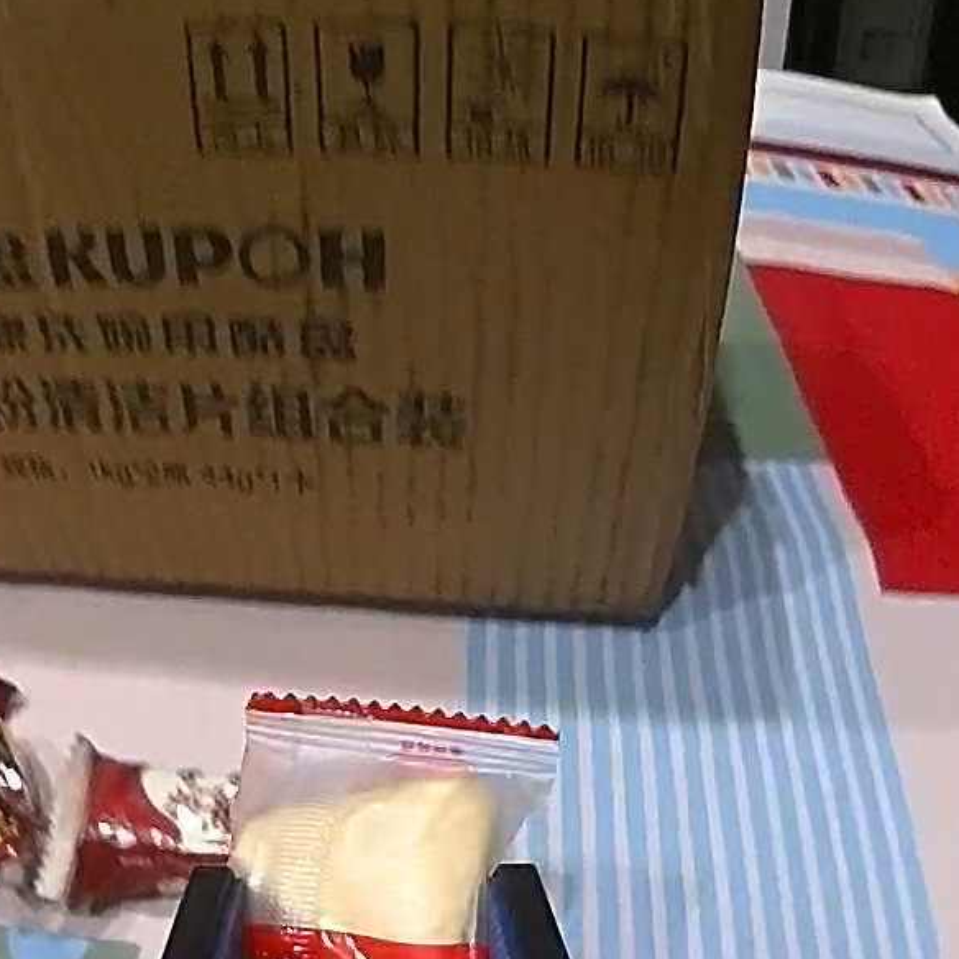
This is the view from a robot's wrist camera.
- how long the pale yellow snack seen at (396, 858) is in m? Roughly is fine.
- Approximately 0.03 m.
- The box seen at (268, 235) vs the pale yellow snack seen at (396, 858), which is nearer the lens?
- The pale yellow snack is closer.
